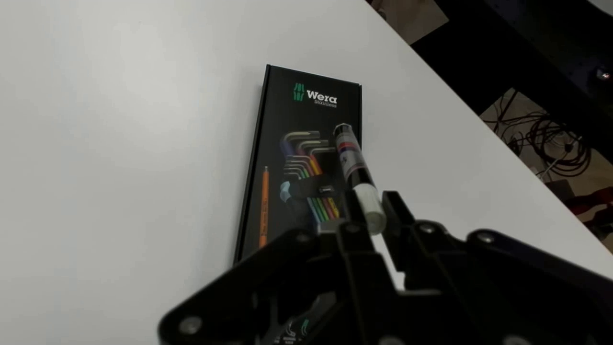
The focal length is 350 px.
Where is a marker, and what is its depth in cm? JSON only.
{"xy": [358, 178], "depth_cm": 19.3}
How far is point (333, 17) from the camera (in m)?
0.427
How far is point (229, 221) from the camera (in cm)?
29.8
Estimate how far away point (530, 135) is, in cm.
141.3
